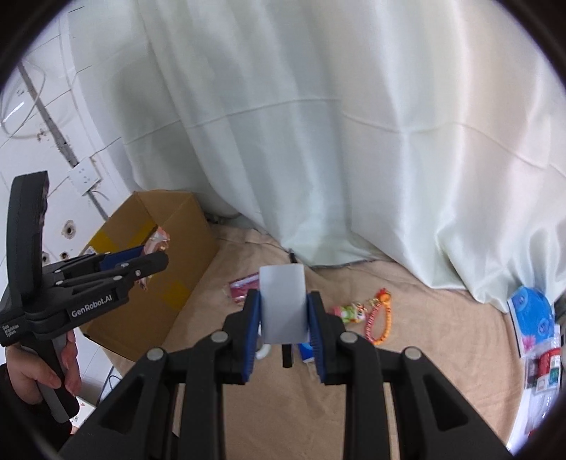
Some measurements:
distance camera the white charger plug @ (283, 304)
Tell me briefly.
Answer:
About 0.109 metres.
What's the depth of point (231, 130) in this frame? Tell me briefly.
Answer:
Looks like 0.284 metres.
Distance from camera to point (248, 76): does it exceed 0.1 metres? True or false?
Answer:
true
